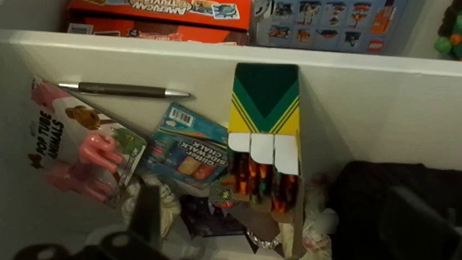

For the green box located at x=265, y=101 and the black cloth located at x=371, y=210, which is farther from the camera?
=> the black cloth
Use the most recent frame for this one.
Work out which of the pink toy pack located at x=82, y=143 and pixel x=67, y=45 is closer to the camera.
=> pixel x=67, y=45
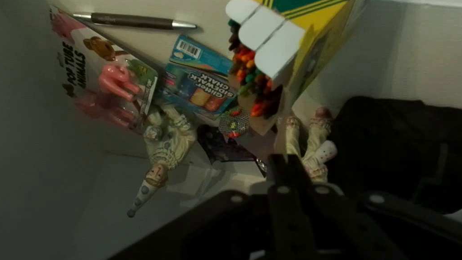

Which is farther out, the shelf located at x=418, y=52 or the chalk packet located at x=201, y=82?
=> the chalk packet
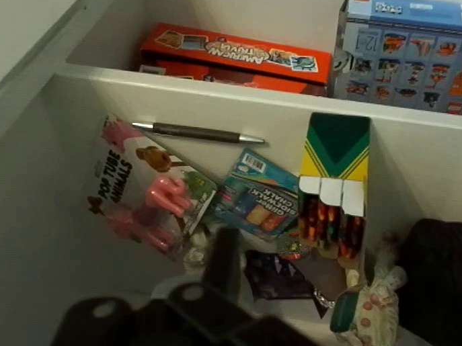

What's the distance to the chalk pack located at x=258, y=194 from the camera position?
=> ~52.0 centimetres
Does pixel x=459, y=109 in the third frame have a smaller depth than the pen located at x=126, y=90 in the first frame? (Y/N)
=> N
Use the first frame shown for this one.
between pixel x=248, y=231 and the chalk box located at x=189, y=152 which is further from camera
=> pixel x=248, y=231
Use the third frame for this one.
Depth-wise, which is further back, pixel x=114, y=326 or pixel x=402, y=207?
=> pixel x=402, y=207
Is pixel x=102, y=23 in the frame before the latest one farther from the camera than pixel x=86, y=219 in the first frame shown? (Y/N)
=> N
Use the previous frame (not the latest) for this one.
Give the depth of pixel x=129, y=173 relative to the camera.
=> ~66.3 centimetres
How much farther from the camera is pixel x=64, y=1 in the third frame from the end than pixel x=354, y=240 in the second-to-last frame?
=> 53.0 centimetres
